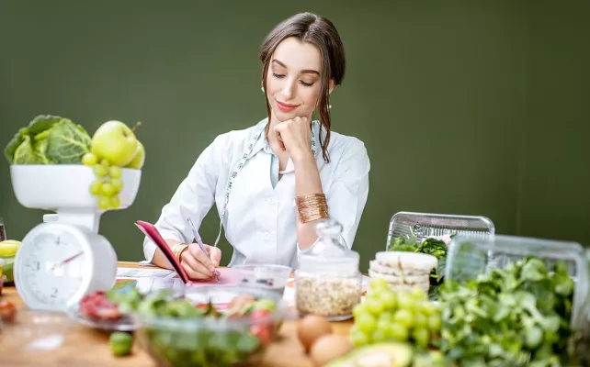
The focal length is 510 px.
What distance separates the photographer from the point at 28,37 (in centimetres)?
372

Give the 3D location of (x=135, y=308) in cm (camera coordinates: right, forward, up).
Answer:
(-28, 90, -22)

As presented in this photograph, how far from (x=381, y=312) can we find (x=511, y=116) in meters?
3.27

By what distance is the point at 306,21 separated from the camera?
204 cm

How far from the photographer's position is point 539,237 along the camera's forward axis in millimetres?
3762

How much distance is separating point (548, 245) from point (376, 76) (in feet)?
9.90

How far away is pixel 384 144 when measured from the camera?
3.79 meters

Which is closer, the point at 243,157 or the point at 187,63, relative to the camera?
the point at 243,157

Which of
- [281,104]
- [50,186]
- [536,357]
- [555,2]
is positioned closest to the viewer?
[536,357]

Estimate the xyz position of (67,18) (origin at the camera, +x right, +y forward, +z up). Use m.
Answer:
(-1.67, 3.75, 1.21)

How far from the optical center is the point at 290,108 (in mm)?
2045

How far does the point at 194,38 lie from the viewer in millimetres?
3783

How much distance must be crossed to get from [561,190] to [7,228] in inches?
161

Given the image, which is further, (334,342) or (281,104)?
(281,104)

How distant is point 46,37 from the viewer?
12.2 feet

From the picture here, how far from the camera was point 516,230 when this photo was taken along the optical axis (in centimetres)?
379

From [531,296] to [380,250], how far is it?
3040mm

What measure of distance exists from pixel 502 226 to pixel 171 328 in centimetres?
350

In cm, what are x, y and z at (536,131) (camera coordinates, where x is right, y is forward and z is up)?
(177, 374, 38)

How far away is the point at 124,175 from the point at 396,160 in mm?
2879

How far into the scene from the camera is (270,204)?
216 cm

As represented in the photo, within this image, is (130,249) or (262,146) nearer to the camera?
(262,146)

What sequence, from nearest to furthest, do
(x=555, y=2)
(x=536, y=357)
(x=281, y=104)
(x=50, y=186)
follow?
(x=536, y=357) → (x=50, y=186) → (x=281, y=104) → (x=555, y=2)
